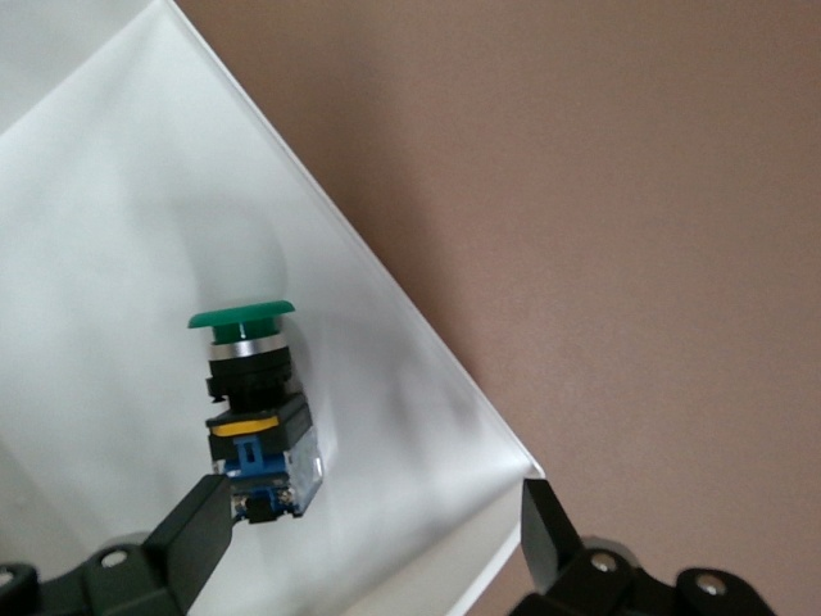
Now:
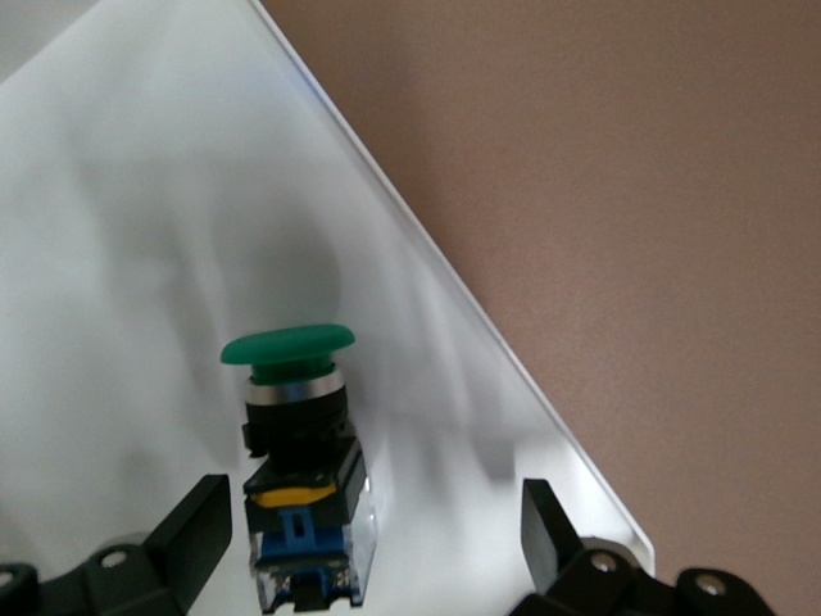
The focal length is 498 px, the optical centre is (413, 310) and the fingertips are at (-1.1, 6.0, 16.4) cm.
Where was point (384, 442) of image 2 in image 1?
[326, 397]
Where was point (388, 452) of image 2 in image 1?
[329, 405]
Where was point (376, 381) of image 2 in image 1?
[318, 347]
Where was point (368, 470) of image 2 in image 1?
[314, 420]
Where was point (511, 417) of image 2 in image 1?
[436, 382]
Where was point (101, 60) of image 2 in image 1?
[86, 103]
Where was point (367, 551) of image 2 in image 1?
[309, 480]
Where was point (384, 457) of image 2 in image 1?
[327, 410]
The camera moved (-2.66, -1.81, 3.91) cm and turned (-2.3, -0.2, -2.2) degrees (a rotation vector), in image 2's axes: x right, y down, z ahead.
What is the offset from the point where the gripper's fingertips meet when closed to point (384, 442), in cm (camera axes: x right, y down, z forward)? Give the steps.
Same point in image 1: (326, 397)
Lens distortion: small
Without the rotation = (326, 397) rotated by (2.3, 0.2, 2.2) degrees = (325, 373)
Shift in y = 373 - 442 = -69 px
Pixels from centre = 373 - 310 = 63 px
Depth = (focal length * move down - pixels from centre * move ahead) / shift = (498 * (-1.81) - 63 * 3.91) / (-69) = (-901.38 - 246.33) / (-69) = -1147.71 / (-69) = 16.6 cm
Right of the camera = (x - centre x) * depth / focal length = (384 - 413) * 16.6 / 498 = -1.0 cm
Down from the camera = (y - centre y) * depth / focal length = (442 - 310) * 16.6 / 498 = 4.4 cm
From the fingertips = (right, down, depth) - fingertips = (-1.0, 4.4, 16.6) - (-1.1, 6.0, 16.4) = (0.1, -1.6, 0.2) cm
Between the fingers? maybe
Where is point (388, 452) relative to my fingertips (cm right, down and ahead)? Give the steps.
Same point in image 1: (329, 405)
Lens distortion: small
Without the rotation = (329, 405) rotated by (2.3, 0.2, 2.2) degrees = (328, 381)
Shift in y = 381 - 452 = -71 px
Pixels from centre = 381 - 310 = 71 px
Depth = (focal length * move down - pixels from centre * move ahead) / shift = (498 * (-1.81) - 71 * 3.91) / (-71) = (-901.38 - 277.61) / (-71) = -1178.99 / (-71) = 16.6 cm
Right of the camera = (x - centre x) * depth / focal length = (388 - 413) * 16.6 / 498 = -0.8 cm
Down from the camera = (y - centre y) * depth / focal length = (452 - 310) * 16.6 / 498 = 4.7 cm
From the fingertips = (right, down, depth) - fingertips = (-0.8, 4.7, 16.6) - (-1.1, 6.0, 16.4) = (0.3, -1.3, 0.2) cm
Between the fingers? maybe
